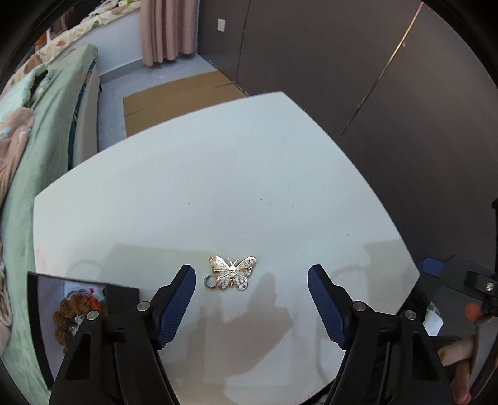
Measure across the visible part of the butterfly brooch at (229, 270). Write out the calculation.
Actual span ~ 2.5 cm
Edges: (229, 287), (230, 259)
Apparent span = sqrt((230 - 229)**2 + (287 - 259)**2) = 28 px
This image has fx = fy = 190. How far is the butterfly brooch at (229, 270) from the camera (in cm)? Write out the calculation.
Distance from the camera = focal length * actual span / apparent span = 190 * 2.5 / 28 = 17.0 cm
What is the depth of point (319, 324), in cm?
15.2
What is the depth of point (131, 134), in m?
0.740
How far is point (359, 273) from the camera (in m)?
0.175
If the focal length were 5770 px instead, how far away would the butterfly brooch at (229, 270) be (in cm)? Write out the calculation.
Distance from the camera = focal length * actual span / apparent span = 5770 * 2.5 / 28 = 515.2 cm
